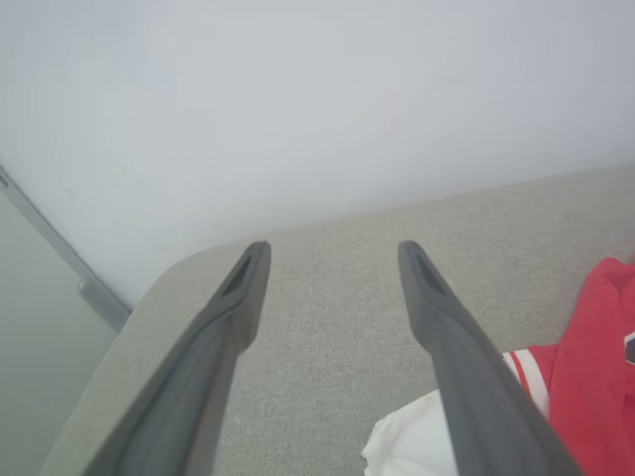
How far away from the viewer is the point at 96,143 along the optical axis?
0.60 m

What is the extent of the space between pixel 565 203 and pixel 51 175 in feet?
2.80

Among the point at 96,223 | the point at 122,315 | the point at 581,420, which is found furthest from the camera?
the point at 122,315

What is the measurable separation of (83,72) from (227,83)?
0.23m

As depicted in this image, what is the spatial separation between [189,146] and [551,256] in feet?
1.88

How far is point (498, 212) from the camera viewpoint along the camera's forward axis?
0.37 meters

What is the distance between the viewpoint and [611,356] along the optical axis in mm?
179

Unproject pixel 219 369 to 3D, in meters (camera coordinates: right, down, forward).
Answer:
(-0.021, 0.028, 0.071)

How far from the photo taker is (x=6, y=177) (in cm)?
63.8

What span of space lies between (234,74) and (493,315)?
496mm

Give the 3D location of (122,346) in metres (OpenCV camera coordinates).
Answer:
(-0.228, 0.126, 0.397)

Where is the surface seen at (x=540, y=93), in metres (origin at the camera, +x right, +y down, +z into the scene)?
(0.366, -0.239, 0.494)

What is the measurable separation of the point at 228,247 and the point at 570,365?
0.43 m

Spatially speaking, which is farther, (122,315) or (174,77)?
(122,315)

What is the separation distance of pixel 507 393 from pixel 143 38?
2.037 ft

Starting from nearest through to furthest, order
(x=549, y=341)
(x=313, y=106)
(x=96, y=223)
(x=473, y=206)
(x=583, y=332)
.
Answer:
(x=583, y=332) < (x=549, y=341) < (x=473, y=206) < (x=313, y=106) < (x=96, y=223)

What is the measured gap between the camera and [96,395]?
1.146 ft

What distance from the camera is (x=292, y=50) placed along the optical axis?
1.598ft

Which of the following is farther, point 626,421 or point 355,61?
point 355,61

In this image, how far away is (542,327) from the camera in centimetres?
24.2

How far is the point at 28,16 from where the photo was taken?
477mm

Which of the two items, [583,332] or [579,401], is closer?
[579,401]

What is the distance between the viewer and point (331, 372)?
27.0cm
